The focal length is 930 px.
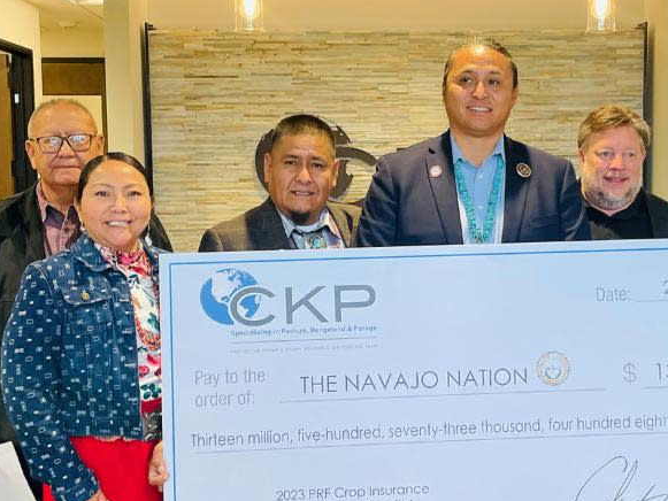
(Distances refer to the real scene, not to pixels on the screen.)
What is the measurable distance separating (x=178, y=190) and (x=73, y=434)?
3.21 m

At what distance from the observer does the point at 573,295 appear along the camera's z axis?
207cm

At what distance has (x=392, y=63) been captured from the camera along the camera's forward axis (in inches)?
202

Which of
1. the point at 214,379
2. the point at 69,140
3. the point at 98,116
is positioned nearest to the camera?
the point at 214,379

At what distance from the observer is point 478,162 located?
7.56 ft

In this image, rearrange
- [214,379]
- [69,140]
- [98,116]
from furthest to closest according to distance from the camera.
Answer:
[98,116]
[69,140]
[214,379]

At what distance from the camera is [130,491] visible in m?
2.07

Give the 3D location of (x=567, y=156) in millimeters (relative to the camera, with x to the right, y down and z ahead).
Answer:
(1299, -521, 5077)

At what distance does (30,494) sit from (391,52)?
3.47 meters

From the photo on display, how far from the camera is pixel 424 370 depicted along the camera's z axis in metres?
2.07

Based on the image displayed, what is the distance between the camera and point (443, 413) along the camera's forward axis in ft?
6.81

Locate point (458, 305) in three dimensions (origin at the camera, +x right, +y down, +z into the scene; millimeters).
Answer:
(279, 122, 2064)

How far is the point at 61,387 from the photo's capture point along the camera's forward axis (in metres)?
2.03

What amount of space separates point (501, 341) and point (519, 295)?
11cm

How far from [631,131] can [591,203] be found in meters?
0.22

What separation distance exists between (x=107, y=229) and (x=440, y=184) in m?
0.79

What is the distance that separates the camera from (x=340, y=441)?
2.07 metres

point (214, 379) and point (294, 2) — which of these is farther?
point (294, 2)

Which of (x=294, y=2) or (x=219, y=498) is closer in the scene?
(x=219, y=498)

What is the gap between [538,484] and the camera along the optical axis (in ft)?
6.81

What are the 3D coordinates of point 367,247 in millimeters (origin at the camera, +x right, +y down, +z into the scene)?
(79, -7, 2143)

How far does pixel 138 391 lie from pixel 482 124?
1.01 meters

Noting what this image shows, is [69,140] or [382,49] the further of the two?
[382,49]
